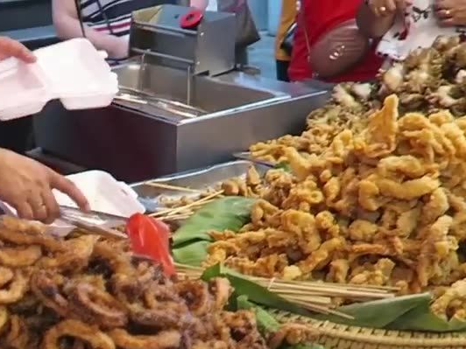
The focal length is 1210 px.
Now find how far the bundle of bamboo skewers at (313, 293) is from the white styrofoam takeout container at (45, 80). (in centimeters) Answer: Around 71.3 cm.
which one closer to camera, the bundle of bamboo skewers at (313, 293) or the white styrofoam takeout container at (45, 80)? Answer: It's the bundle of bamboo skewers.
